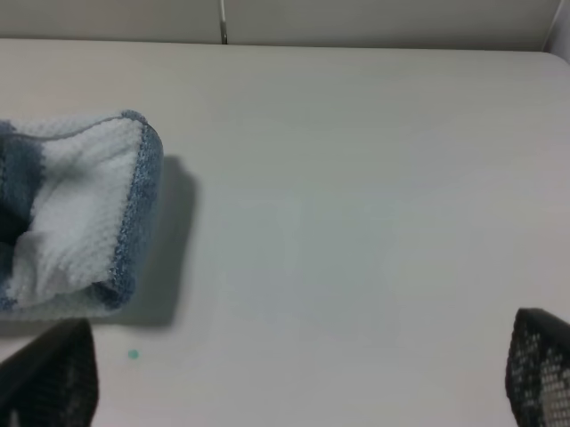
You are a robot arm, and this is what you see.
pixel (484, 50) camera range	73.8 cm
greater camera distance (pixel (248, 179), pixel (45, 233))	pixel (248, 179)
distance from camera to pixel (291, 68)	64.8 cm
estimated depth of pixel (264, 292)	43.4 cm
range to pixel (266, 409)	37.2 cm
